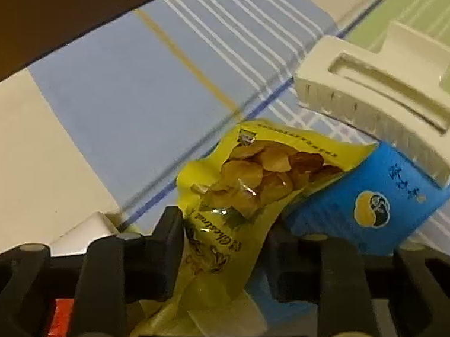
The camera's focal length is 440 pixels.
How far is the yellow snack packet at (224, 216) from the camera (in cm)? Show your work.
True size ≈ 3.9 cm
Edges: (178, 174), (260, 249)
Size in pixels = √((260 - 178)² + (249 - 174)²) = 111 px
Distance from the camera = focal length × true size / size in pixels = 440 × 3.9 / 111 = 15.5 cm
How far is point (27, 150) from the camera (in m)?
0.21
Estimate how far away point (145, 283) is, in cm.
10.0
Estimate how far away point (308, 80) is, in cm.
19.2
